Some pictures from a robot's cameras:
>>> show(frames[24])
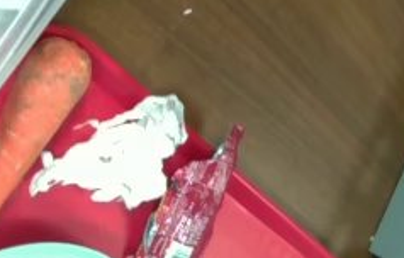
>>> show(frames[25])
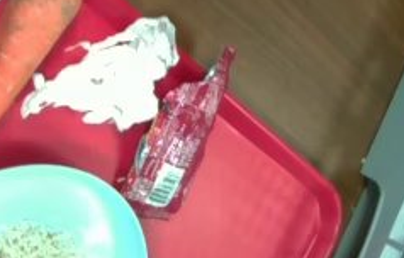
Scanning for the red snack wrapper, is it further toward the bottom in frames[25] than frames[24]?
No.
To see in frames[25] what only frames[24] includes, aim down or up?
Up.
